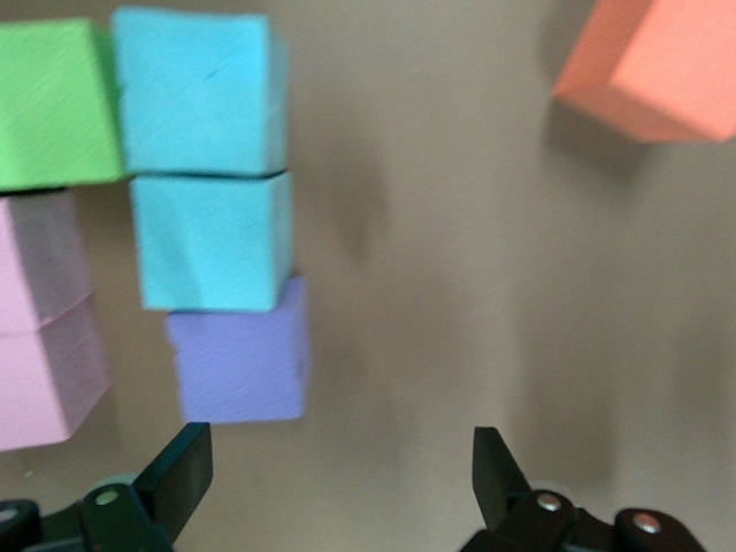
Prompt: Is the blue block @ x=215, y=236's pixel column index in the image higher than the pale pink block @ x=54, y=376's?
Response: Yes.

Prompt: If we want the orange-red block @ x=650, y=66 and the green block @ x=60, y=129 less likely to touch, which way should the green block @ x=60, y=129 be nudged sideways in the picture, right or left?
Response: Left.

Prompt: A vertical line starts at the photo's centre and slides sideways. To reach a side edge without ever crossing the green block @ x=60, y=129, which way should it slide, right or left?
Response: Right.

Prompt: Turning the picture a quarter turn clockwise, is the purple block @ x=244, y=362 then below or above the pale pink block @ x=54, y=376?
Response: Below.

Prompt: Compared with the spot now at the image centre, does the purple block @ x=244, y=362 slip out of the picture earlier or later when the camera turns left?
Response: Later.

Prompt: If one arm comes in from the left edge of the photo and another from the right, which arm is nearer to the orange-red block @ x=650, y=66, right or left?
Response: Right.

